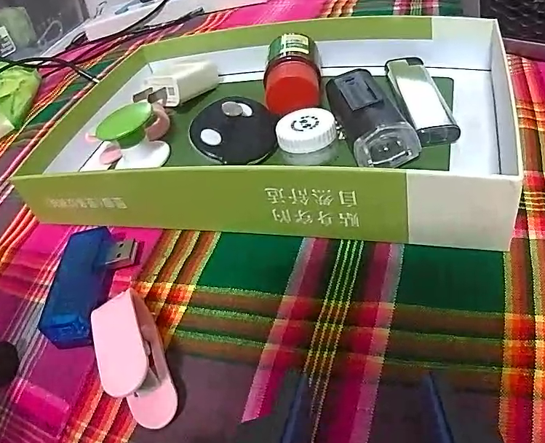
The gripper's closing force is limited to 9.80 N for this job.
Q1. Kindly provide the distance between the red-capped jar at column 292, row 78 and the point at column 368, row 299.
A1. approximately 12.0cm

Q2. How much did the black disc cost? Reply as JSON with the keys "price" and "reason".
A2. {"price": null, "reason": "The photo does not show what the black disc cost."}

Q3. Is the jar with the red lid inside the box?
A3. Yes, the jar with the red lid is inside the box.

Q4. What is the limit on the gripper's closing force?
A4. 9.80 N

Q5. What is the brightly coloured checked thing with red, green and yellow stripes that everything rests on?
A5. A plaid cloth

